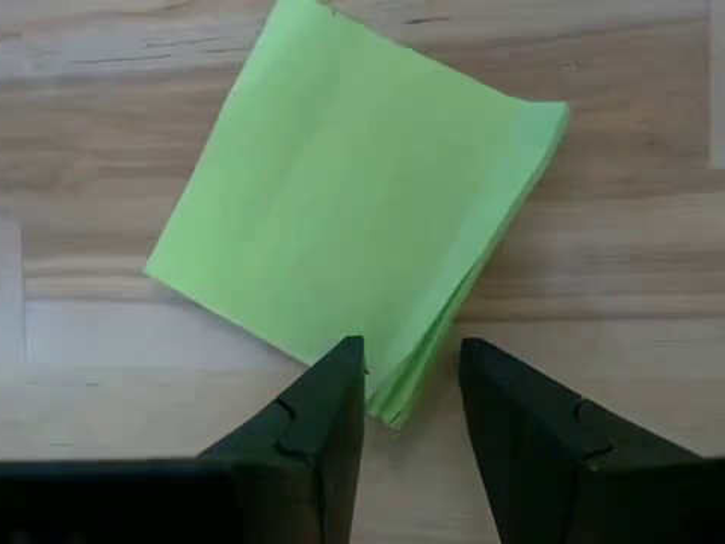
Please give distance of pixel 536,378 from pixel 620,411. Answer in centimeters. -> 3.7 centimeters
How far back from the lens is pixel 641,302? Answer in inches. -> 4.0 inches
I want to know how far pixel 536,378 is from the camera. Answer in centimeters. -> 8.2 centimeters
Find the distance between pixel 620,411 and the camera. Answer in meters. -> 0.104 meters
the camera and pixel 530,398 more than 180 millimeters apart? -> nope
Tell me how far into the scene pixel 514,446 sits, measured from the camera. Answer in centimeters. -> 7.5 centimeters
